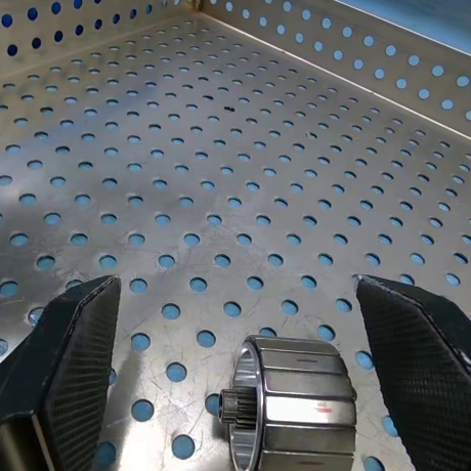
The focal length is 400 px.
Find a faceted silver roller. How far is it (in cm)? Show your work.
Position in the image: (289, 407)
Opposite edges: (219, 413), (355, 413)
Size in the image = 355 - 219 = 136 px
Actual size ~ 3.4 cm
Distance from the camera = focal length * actual size / size in the image = 400 * 3.4 / 136 = 10.0 cm
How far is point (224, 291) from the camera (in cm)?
14.7
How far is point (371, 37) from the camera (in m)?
0.252
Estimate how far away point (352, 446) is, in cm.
9.1
